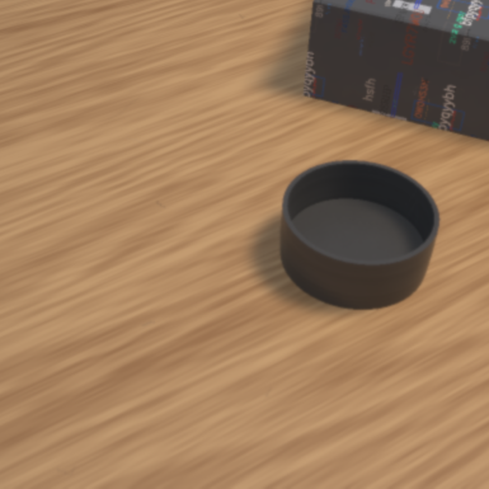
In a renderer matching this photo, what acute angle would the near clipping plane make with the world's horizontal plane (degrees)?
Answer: 47
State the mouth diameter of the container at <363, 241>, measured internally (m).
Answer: 0.046
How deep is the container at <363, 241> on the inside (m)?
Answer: 0.015
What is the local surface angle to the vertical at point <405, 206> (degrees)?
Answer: 2
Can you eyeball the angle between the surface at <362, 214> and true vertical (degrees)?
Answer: 90
